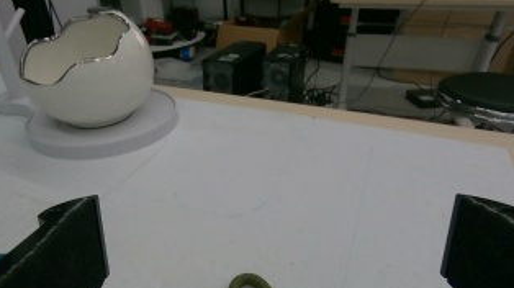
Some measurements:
Measure the width of the white egg-shaped bowl from the image.
about 4.9 in
what is distance of the white egg-shaped bowl to the camera
about 12.5 in
